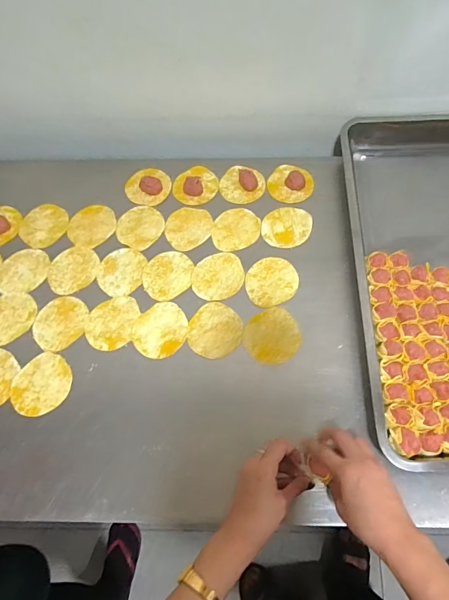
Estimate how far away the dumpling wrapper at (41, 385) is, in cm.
54.5
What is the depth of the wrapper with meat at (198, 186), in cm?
70.3
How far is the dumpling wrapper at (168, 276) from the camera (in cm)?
62.1
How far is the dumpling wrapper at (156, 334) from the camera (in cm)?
57.9
